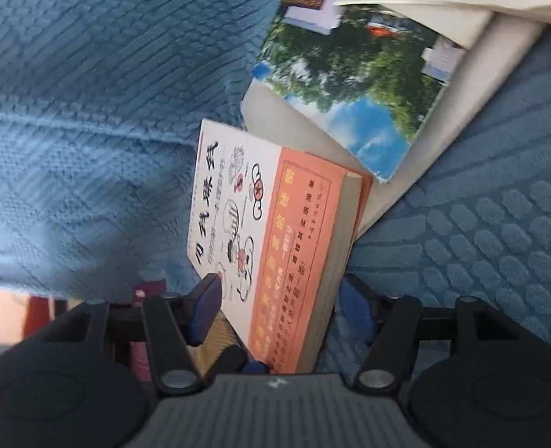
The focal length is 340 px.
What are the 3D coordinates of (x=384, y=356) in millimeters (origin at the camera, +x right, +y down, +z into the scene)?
(23, 29, 66)

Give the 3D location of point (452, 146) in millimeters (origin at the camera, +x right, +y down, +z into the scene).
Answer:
(76, -33, 128)

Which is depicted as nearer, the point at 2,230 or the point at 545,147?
the point at 545,147

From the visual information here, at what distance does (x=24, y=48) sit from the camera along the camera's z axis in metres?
0.22

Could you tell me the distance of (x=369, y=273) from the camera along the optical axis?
165 millimetres

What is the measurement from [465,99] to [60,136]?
331 mm

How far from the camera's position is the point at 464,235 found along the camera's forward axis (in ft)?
0.41

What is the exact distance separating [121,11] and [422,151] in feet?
0.87

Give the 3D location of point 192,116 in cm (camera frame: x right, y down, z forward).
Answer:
(-8.3, -10.6, 31.8)

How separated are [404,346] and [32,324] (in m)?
0.76

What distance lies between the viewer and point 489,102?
4.37 inches

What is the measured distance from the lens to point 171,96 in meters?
0.30

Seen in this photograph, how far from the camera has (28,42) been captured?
8.54 inches

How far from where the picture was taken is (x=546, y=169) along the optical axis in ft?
0.30

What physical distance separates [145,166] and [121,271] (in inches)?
7.70

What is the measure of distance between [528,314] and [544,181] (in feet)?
0.16

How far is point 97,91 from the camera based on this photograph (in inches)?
10.62

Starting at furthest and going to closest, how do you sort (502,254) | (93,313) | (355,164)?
1. (355,164)
2. (502,254)
3. (93,313)

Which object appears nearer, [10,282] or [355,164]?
[355,164]

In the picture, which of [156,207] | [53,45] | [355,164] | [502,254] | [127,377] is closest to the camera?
[127,377]

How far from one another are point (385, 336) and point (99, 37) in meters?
0.32

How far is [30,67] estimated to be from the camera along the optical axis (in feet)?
0.75

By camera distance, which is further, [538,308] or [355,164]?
[355,164]
